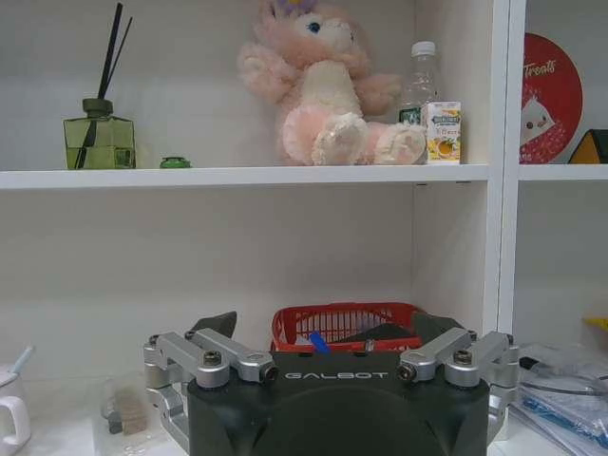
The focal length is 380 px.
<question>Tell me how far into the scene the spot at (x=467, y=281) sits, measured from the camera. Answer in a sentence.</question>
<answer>The spot at (x=467, y=281) has a depth from the camera of 0.485 meters.</answer>
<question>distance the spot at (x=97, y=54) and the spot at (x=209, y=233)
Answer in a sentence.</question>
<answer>Between the spot at (x=97, y=54) and the spot at (x=209, y=233), the distance is 0.339 meters.</answer>
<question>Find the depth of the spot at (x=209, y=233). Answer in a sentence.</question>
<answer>In camera coordinates, the spot at (x=209, y=233) has a depth of 0.646 meters.</answer>
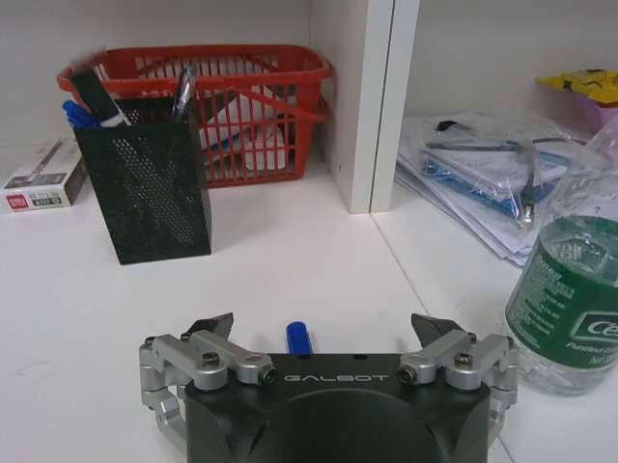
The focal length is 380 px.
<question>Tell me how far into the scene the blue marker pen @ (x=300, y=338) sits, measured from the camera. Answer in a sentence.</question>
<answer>The blue marker pen @ (x=300, y=338) has a depth from the camera of 0.223 meters.</answer>
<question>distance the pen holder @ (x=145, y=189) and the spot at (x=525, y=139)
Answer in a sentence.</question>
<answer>Between the pen holder @ (x=145, y=189) and the spot at (x=525, y=139), the distance is 0.420 meters.</answer>
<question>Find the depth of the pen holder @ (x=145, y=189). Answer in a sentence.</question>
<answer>In camera coordinates, the pen holder @ (x=145, y=189) has a depth of 0.266 meters.</answer>
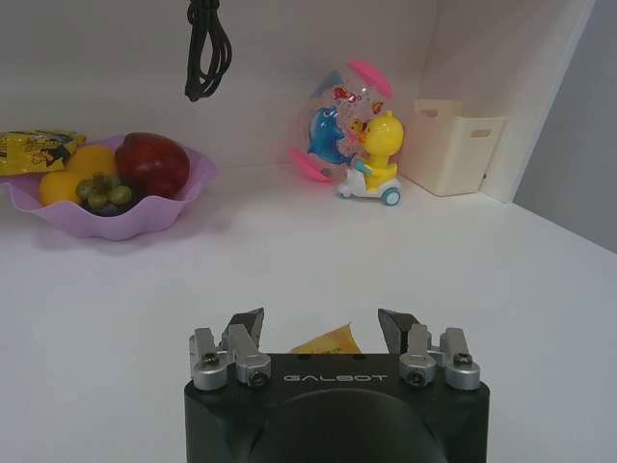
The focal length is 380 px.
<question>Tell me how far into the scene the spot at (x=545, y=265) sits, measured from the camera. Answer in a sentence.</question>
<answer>The spot at (x=545, y=265) has a depth from the camera of 0.432 meters.</answer>
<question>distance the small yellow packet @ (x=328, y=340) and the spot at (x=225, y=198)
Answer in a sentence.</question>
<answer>Between the small yellow packet @ (x=328, y=340) and the spot at (x=225, y=198), the distance is 0.320 meters.</answer>
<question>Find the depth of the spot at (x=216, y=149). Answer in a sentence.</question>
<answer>In camera coordinates, the spot at (x=216, y=149) has a depth of 0.579 meters.</answer>
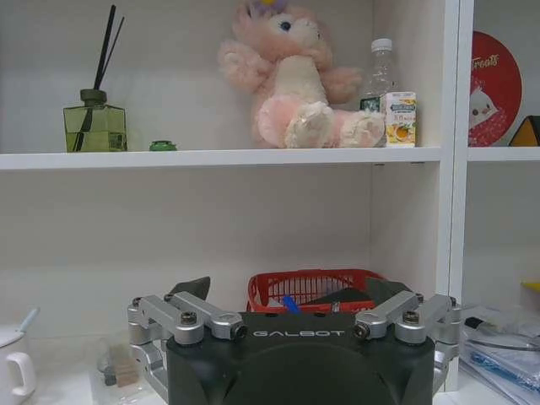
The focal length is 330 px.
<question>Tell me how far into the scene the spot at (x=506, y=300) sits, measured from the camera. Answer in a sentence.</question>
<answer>The spot at (x=506, y=300) has a depth from the camera of 0.729 meters.</answer>
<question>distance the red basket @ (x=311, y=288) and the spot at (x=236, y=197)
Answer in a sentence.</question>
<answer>Between the red basket @ (x=311, y=288) and the spot at (x=236, y=197), the distance is 0.239 meters.</answer>
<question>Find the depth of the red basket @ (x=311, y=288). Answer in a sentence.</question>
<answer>In camera coordinates, the red basket @ (x=311, y=288) has a depth of 0.671 meters.</answer>
